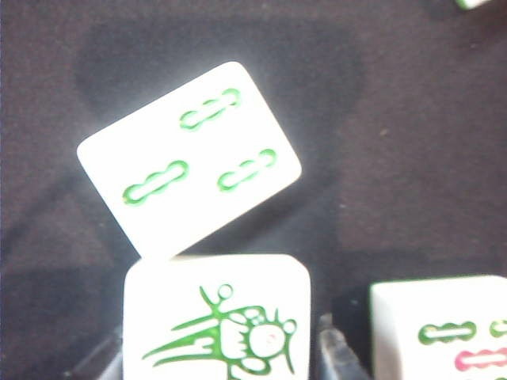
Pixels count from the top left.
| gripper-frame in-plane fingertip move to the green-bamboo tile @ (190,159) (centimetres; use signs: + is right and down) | [-0.7, -4.5] |
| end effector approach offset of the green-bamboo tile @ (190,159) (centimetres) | 1.2 |
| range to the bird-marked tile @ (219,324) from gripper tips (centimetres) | 1.3 |
